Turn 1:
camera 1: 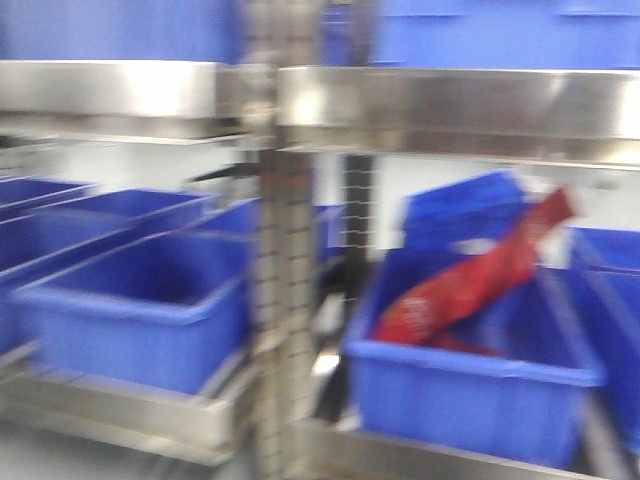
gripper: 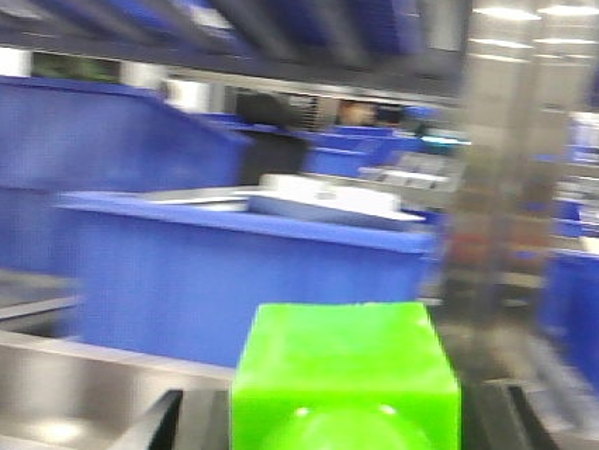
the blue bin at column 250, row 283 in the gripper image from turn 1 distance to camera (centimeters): 65
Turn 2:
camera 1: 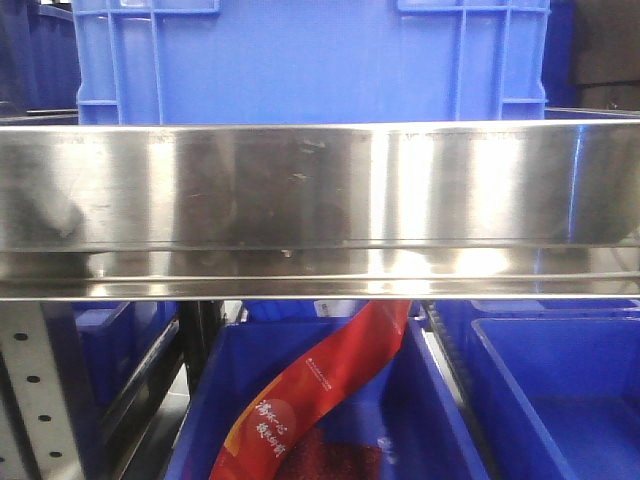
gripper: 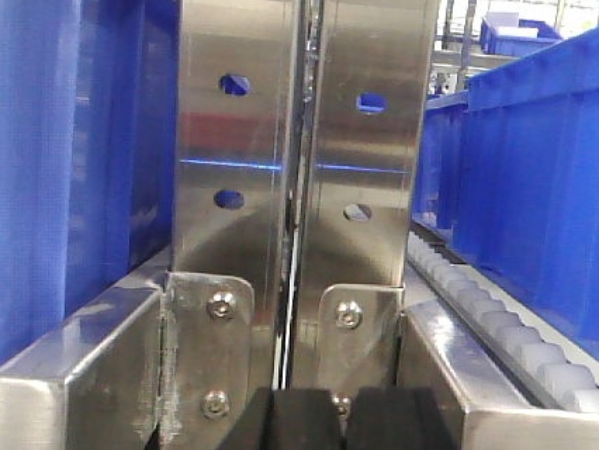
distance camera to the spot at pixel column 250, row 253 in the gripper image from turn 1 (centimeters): 65
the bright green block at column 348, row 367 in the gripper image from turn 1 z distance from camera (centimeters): 10
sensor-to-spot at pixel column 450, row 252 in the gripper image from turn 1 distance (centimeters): 73
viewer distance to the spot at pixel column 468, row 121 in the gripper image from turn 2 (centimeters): 58
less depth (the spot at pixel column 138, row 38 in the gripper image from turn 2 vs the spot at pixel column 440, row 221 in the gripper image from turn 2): spot at pixel column 138, row 38 in the gripper image from turn 2
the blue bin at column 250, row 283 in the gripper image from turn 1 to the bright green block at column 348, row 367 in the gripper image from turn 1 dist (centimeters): 56
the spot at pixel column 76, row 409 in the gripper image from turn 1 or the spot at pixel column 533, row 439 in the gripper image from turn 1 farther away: spot at pixel column 76, row 409 in the gripper image from turn 1
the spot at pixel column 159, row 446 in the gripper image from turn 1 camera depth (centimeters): 10
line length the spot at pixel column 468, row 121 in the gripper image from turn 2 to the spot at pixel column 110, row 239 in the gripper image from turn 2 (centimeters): 35
